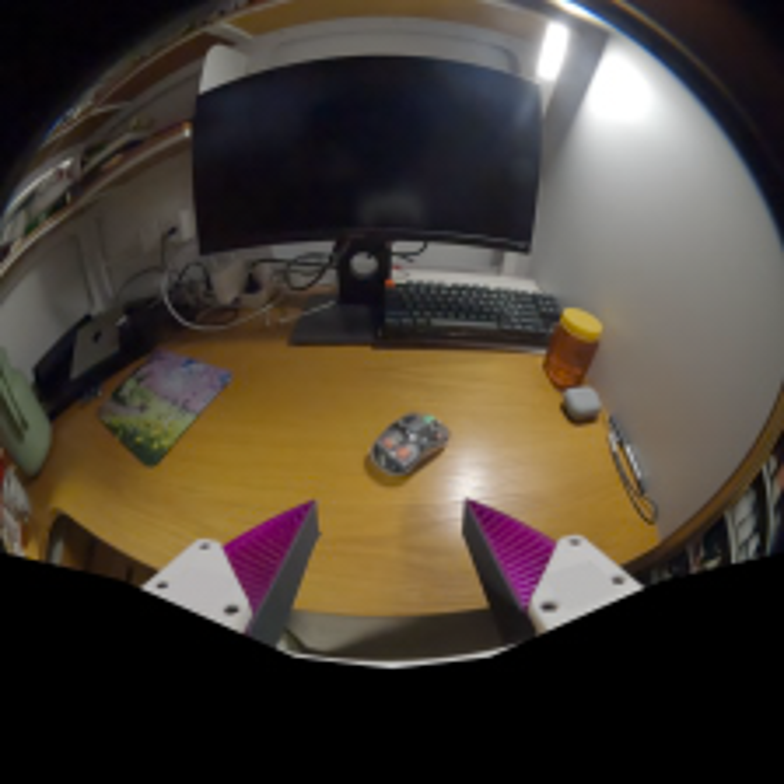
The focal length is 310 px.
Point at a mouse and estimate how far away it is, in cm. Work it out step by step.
Pixel: (411, 442)
Edges: (390, 425), (424, 459)
Apparent size = √((424 − 390)² + (459 − 425)²) = 48 px
Actual size ≈ 5.8 cm
Depth = focal length × actual size / apparent size = 310 × 5.8 / 48 = 37.5 cm
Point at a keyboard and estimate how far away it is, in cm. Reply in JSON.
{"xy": [414, 313], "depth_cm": 50.5}
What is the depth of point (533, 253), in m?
0.639
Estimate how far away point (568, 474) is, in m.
0.344
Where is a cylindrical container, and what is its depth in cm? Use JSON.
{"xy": [572, 348], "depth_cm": 42.3}
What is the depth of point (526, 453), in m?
0.371
